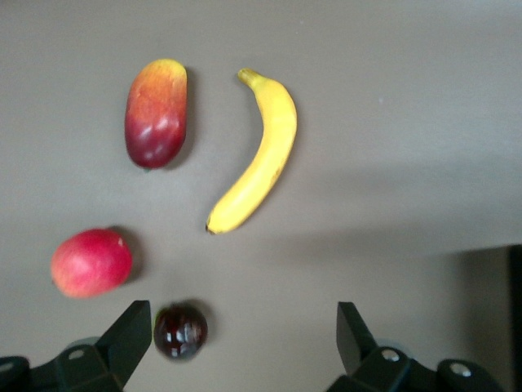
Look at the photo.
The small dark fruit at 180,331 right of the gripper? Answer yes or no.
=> no
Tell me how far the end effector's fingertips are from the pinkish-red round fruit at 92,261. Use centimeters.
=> 23.9 cm
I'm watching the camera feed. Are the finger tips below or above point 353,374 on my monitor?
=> above
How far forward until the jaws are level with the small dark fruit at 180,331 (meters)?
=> 0.169 m
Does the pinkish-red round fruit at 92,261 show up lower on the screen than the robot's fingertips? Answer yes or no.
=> no
